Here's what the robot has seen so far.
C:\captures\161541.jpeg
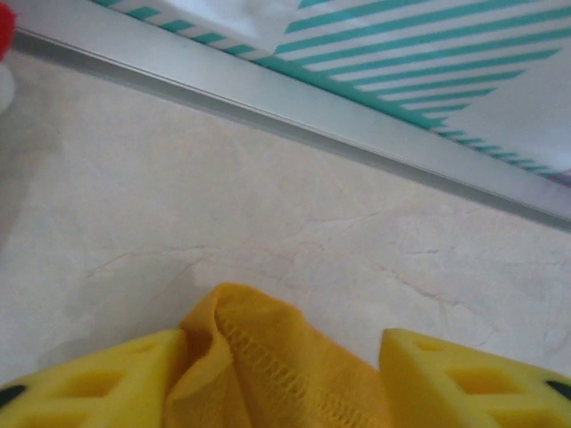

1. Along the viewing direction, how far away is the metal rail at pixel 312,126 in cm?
14.4
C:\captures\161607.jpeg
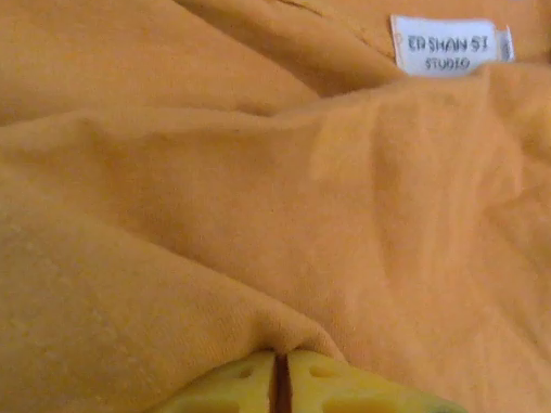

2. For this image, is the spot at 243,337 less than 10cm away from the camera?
Yes.
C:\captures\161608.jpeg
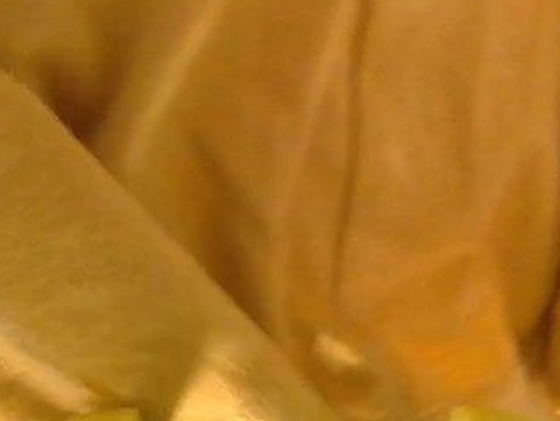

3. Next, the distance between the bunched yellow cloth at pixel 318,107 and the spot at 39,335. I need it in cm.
4.9
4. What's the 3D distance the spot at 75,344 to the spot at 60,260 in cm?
1.1
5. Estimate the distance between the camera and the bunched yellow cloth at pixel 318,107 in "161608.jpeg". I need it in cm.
10.2
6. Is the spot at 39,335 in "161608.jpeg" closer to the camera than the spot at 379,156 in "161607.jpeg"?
Yes.
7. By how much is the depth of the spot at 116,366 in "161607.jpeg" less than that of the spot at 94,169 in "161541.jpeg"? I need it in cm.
3.6
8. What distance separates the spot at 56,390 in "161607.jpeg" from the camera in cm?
6.2
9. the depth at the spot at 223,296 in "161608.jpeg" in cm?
9.9
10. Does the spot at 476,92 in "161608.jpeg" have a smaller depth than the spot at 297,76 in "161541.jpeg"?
Yes.
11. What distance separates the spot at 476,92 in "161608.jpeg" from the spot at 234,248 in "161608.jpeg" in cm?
5.1
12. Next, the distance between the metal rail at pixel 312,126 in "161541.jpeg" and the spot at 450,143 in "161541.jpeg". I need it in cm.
7.9
